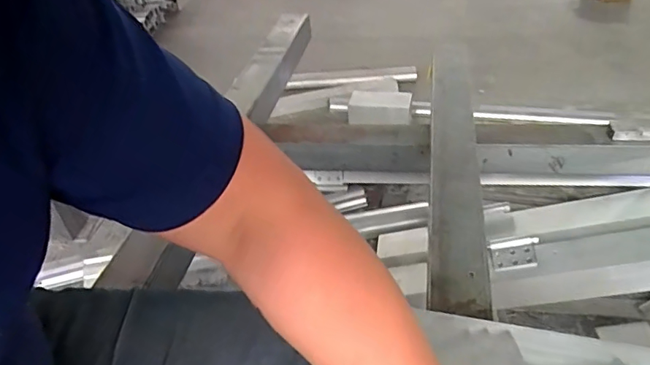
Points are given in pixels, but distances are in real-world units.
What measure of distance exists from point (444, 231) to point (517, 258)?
335mm

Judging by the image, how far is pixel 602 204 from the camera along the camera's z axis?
113.0 centimetres

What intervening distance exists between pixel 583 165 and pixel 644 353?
656 millimetres

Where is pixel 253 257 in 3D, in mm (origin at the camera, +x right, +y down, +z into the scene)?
(-45, 48, 332)

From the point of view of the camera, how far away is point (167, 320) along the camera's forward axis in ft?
1.627

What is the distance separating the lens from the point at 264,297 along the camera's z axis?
13.56 inches

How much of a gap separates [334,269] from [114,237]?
4.136ft

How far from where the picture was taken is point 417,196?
145.6cm

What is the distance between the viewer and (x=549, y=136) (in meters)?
1.071

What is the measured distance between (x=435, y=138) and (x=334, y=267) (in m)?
0.631

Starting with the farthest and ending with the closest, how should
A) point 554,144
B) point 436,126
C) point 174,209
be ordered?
1. point 554,144
2. point 436,126
3. point 174,209

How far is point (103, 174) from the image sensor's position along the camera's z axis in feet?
0.890

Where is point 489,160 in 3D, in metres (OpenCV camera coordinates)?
(0.344, -0.047, 1.085)

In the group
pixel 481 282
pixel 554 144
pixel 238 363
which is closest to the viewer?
pixel 238 363

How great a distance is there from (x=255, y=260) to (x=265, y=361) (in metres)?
0.212

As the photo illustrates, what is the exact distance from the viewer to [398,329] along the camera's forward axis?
0.345m

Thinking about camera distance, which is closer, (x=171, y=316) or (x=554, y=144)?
(x=171, y=316)

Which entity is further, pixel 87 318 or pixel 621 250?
pixel 621 250

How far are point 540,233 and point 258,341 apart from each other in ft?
2.558

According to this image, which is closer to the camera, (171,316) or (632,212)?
(171,316)

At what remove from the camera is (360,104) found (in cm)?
170.4

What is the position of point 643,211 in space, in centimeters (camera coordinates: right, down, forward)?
(65.4, 5.9, 106.6)

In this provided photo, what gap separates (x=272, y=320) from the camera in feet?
1.179
